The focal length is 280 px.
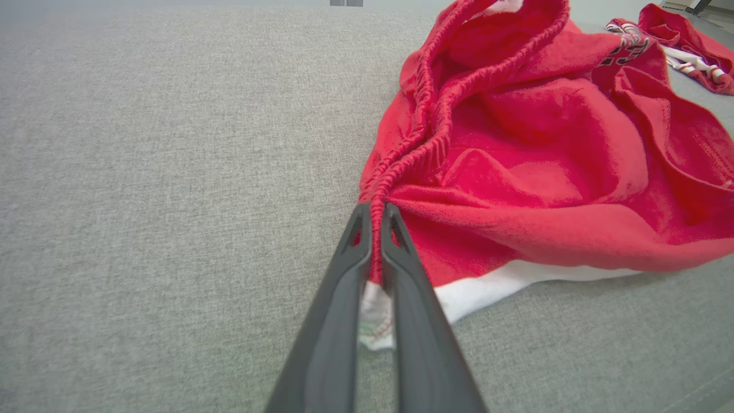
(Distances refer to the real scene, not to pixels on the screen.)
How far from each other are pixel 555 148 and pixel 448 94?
0.08m

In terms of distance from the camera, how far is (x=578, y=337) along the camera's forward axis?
0.13 metres

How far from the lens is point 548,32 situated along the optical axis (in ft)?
0.50

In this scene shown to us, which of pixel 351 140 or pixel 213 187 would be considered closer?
pixel 213 187

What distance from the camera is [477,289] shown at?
0.433 feet

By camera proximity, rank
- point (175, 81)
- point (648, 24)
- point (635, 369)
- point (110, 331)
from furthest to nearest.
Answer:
1. point (648, 24)
2. point (175, 81)
3. point (635, 369)
4. point (110, 331)

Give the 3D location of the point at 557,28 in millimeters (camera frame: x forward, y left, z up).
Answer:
(152, -107, 95)

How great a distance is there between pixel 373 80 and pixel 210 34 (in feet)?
0.54

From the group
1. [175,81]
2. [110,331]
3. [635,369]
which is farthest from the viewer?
[175,81]

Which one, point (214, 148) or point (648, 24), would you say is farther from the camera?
point (648, 24)

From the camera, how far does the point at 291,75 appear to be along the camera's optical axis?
21.5cm

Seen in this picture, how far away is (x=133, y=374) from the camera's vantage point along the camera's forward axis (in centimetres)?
10.1

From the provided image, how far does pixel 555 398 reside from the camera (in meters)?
0.12

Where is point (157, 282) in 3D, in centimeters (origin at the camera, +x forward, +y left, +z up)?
(11.8, 9.1, -3.7)

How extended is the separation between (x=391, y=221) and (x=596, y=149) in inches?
4.96

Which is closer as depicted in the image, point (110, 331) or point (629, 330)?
point (110, 331)

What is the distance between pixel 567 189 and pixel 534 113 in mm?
50

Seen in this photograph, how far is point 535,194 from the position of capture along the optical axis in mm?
135

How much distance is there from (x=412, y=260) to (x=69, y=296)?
144 millimetres

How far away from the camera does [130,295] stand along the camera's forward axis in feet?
0.37

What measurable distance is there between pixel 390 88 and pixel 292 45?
0.10 metres

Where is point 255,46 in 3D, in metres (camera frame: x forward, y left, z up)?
(0.241, 0.097, 0.132)

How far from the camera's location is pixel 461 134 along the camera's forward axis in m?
0.17
